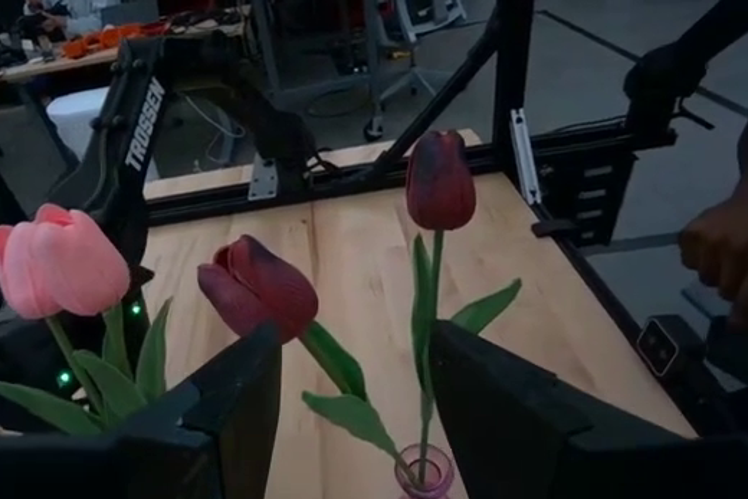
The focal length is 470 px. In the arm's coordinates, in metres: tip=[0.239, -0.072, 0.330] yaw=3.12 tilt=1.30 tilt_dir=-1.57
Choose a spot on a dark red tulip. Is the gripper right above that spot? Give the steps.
Dark red tulip: at (439, 181)
Spot straight below the gripper: below the picture
Gap right in the picture ≈ 0.044 m
Gap up in the picture ≈ 0.112 m
Picture right, in the arm's axes = (cos(yaw), sin(yaw)) = (cos(3.12), sin(3.12)) = (-1.000, 0.022)
Picture up, in the arm's axes = (-sin(yaw), cos(yaw)) = (-0.022, -1.000)
Move = gap right * picture right + gap up * picture up = 0.044 * (-1.000, 0.022) + 0.112 * (-0.022, -1.000) = (-0.046, -0.111) m
Goal = tip + move = (0.239, -0.072) + (-0.046, -0.111) = (0.193, -0.183) m
Length of the move = sqrt((-0.046)^2 + (-0.111)^2) = 0.120 m
Lined up (within 0.02 m)? 0.120 >= 0.02, so no
